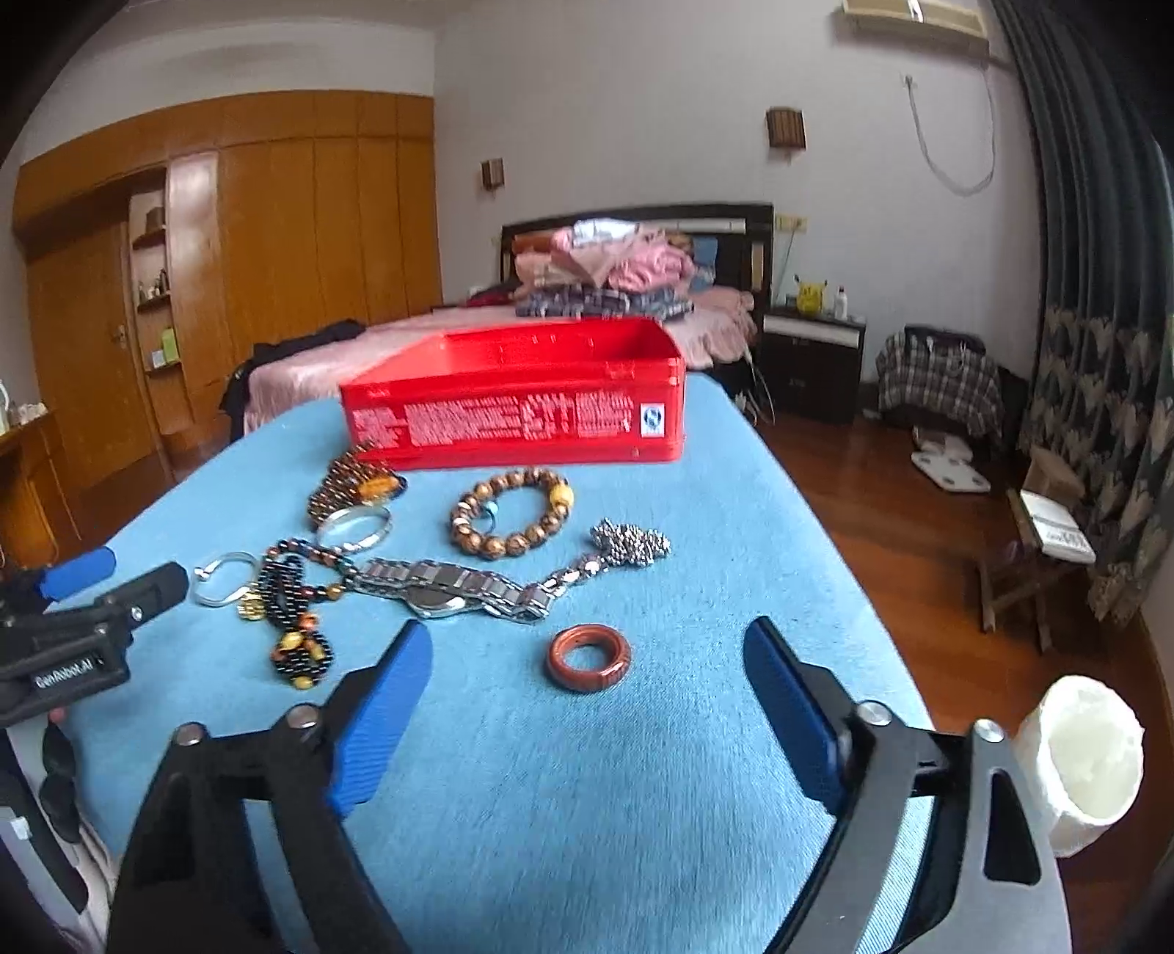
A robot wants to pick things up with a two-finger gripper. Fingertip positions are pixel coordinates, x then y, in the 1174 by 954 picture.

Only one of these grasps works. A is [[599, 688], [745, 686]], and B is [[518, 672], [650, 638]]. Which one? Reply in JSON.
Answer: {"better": "B", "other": "slips"}

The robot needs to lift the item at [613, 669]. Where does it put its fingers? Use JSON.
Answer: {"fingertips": [[518, 666], [660, 656]]}

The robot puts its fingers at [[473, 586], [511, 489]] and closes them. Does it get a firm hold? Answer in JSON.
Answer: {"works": false, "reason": "finger_hits_object"}

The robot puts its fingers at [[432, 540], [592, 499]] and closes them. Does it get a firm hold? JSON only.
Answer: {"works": true}

